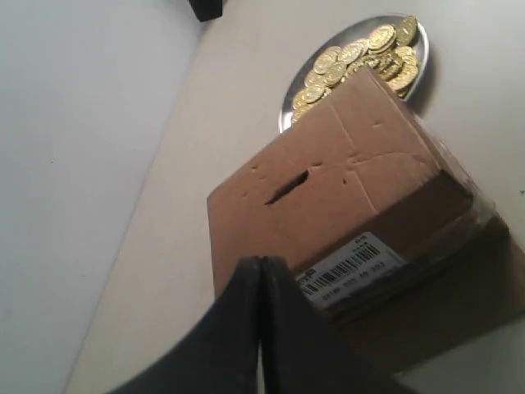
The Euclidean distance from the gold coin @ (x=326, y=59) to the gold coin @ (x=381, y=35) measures 0.080 m.
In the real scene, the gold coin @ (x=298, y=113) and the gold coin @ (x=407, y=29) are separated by 0.159 m, point to point.
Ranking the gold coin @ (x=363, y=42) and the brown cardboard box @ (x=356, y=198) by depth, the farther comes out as the gold coin.
